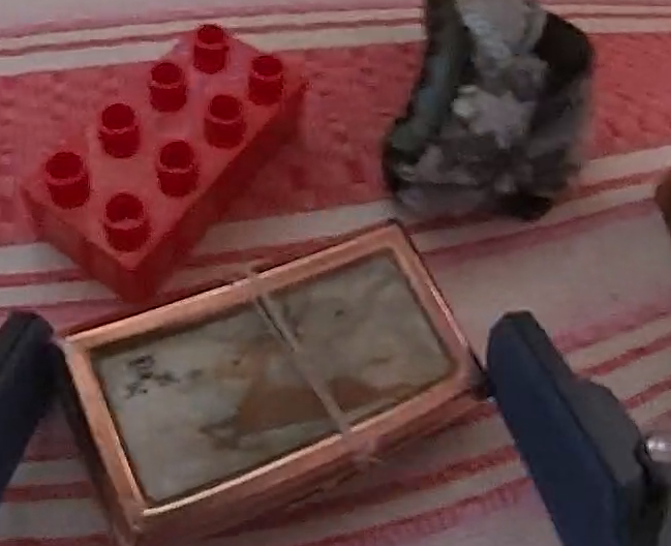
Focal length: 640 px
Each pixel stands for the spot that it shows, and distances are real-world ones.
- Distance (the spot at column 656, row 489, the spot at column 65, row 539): 98mm
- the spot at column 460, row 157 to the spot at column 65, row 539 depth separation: 27mm
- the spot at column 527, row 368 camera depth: 102mm
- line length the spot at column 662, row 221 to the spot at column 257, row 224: 115mm
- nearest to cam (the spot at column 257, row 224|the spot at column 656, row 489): The spot at column 656, row 489
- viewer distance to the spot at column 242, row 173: 137mm
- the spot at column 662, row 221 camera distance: 166mm
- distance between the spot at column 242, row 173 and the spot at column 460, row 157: 48mm
